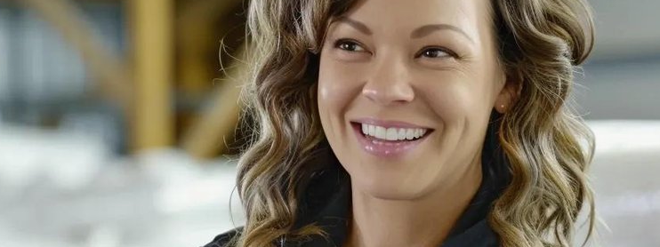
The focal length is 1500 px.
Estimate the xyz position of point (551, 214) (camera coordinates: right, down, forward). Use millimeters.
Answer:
(188, 78, 1287)

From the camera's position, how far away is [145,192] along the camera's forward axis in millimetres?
3975

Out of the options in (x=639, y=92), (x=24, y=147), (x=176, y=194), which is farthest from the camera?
(x=639, y=92)

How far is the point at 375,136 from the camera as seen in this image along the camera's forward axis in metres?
1.17

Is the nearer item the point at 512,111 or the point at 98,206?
the point at 512,111

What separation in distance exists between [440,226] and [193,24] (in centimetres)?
764

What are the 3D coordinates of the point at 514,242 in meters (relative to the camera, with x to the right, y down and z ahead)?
(0.15, 0.10, 1.21)

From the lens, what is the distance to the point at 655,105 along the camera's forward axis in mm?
7540

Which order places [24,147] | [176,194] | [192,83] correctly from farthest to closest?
[192,83] > [24,147] > [176,194]

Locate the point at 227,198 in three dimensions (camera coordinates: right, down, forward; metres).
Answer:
(-0.28, 0.20, 4.07)

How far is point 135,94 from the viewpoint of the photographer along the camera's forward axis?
20.4 feet

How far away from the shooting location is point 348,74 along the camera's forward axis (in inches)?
46.3

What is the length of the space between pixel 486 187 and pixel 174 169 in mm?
2976

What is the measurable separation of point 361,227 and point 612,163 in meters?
0.95

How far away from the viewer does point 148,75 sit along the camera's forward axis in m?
6.19

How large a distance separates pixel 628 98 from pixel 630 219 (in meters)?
5.59

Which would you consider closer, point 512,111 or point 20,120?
point 512,111

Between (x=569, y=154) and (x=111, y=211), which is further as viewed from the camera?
(x=111, y=211)

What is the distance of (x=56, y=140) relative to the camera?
5.64 m

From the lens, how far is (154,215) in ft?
12.9

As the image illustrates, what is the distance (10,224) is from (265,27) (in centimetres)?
302

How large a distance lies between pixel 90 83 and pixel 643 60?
3.83 meters

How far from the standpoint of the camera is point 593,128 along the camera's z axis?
2.35m
